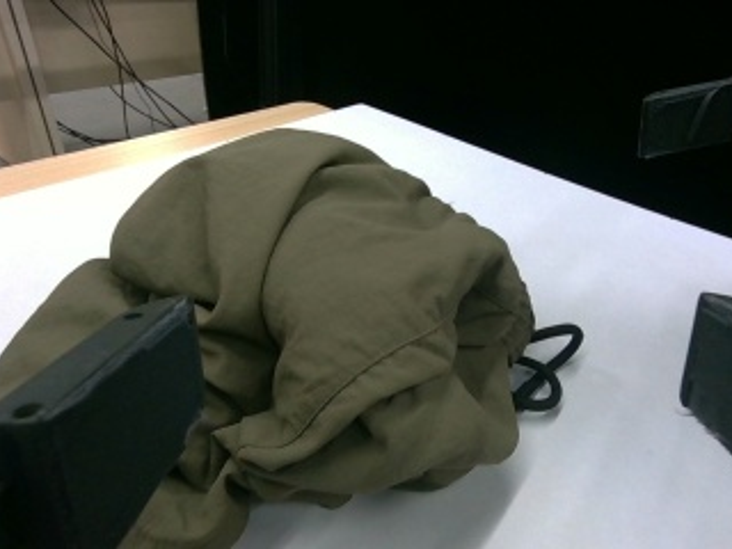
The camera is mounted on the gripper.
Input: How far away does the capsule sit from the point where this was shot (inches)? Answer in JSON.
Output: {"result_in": null}
Input: Find the black drawstring. Give the pixel, then the depth in inches. Answer in JSON.
Output: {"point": [545, 371], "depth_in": 10.3}
Input: how far apart the point at (156, 56) and the point at (33, 165)
(Unit: inches) Answer in JSON.
Output: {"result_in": 52.8}
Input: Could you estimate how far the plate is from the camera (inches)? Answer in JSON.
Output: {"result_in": null}
Input: camera to the point at (305, 186) distance pls
(Unit: inches) Answer in JSON.
Output: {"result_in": 8.3}
